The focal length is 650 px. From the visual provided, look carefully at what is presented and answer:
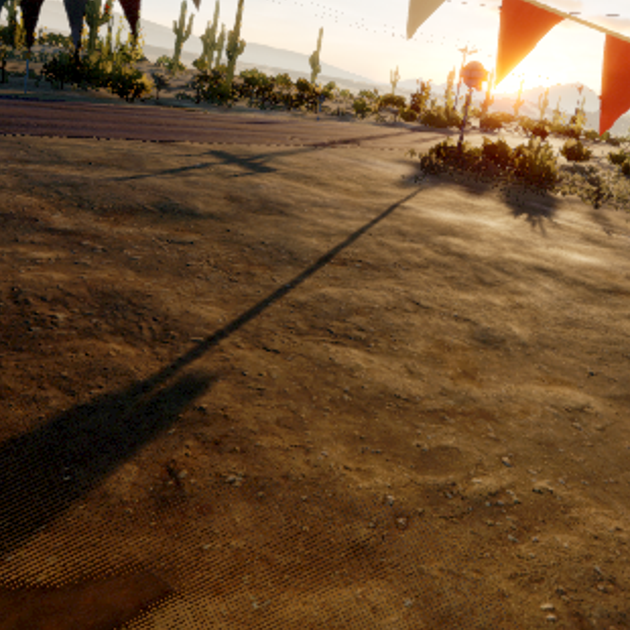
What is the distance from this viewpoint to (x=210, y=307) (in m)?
9.23

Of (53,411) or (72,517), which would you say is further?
(53,411)

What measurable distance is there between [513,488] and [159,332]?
446cm

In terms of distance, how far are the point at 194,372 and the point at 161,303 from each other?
1895 mm

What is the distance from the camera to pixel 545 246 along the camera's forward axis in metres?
15.4

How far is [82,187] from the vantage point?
44.7 ft

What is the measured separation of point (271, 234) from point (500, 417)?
22.4 feet

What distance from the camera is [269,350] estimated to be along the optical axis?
8.23m

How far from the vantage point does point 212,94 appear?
1492 inches

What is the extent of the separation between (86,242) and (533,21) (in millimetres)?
9633

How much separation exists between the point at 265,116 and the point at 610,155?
30.8 meters

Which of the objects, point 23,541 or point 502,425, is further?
point 502,425

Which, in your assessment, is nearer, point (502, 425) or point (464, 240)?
point (502, 425)

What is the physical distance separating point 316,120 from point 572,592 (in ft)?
125

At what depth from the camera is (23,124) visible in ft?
62.0

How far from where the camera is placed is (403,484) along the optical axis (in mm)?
6045

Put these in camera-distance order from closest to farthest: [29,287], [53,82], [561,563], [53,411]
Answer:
[561,563] < [53,411] < [29,287] < [53,82]

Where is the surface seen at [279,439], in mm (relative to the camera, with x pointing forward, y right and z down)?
(6482, -261, 1079)

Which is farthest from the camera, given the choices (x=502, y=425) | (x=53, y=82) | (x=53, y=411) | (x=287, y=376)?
(x=53, y=82)

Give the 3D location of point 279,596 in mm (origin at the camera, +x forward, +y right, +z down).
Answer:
(4817, -167, 1775)

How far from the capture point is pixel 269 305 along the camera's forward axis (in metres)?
9.58

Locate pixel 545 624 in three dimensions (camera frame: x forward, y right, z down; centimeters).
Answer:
(467, 160, 205)

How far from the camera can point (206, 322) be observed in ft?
28.7
